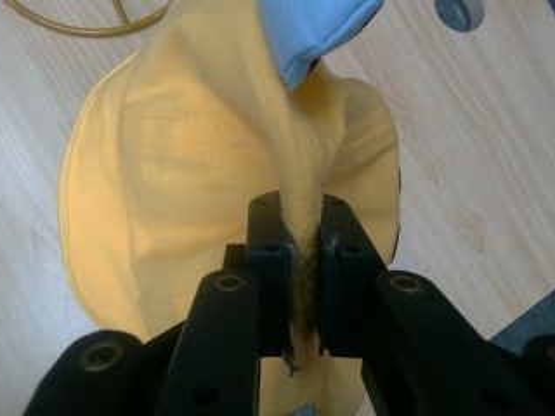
camera depth of the yellow hat at 176,156	5.3 inches
the surface at 319,305 depth value	3.5 inches
depth reading for the surface at 23,196	9.6 inches
